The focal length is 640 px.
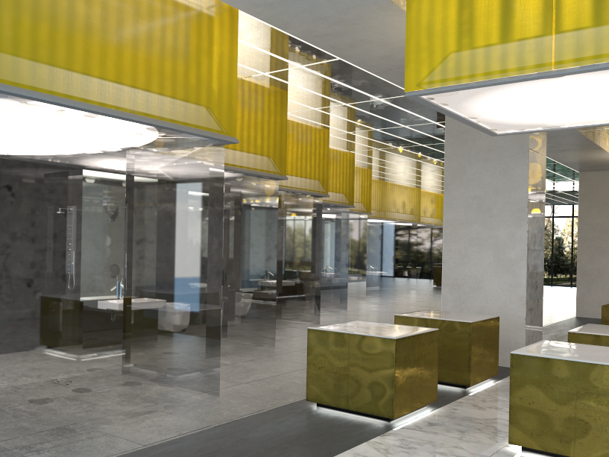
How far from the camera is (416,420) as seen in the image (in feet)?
29.9

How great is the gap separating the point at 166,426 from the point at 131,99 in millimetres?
4148

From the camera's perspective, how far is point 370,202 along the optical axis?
1179 inches

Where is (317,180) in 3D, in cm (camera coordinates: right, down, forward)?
(34, -143, 1951)

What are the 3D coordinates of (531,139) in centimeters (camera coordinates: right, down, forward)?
(438, -175, 1416)

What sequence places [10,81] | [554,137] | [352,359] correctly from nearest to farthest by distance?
[10,81] → [352,359] → [554,137]

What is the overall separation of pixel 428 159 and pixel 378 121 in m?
8.52

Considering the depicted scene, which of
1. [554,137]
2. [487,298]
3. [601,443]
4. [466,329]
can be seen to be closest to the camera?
[601,443]

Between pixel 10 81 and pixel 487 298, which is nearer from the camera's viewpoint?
pixel 10 81

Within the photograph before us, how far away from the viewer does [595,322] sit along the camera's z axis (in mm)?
24639

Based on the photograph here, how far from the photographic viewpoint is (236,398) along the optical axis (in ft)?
31.3

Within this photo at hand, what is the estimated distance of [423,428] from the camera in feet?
28.7

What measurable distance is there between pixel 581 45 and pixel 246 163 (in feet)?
24.8

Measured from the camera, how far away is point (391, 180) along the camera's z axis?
35025 mm

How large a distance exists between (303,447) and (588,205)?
2189cm

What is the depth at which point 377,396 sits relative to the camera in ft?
28.9

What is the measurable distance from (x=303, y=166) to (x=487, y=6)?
11300 millimetres

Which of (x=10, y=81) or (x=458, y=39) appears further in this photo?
(x=458, y=39)

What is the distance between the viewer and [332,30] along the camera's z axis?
30.8ft

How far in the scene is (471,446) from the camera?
318 inches

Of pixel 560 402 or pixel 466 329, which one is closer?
pixel 560 402

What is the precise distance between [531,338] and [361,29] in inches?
313

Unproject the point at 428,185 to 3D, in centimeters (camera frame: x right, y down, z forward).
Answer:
(649, -234, 3737)
